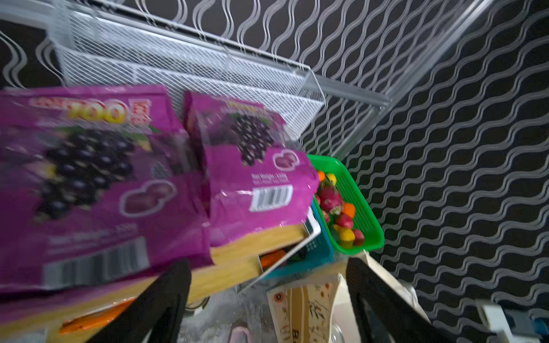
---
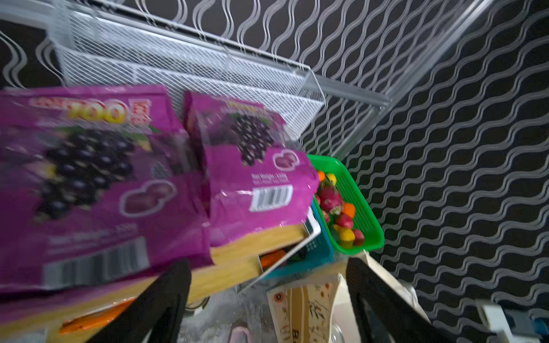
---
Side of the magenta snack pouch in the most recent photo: left.
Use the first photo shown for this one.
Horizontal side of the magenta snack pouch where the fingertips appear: right
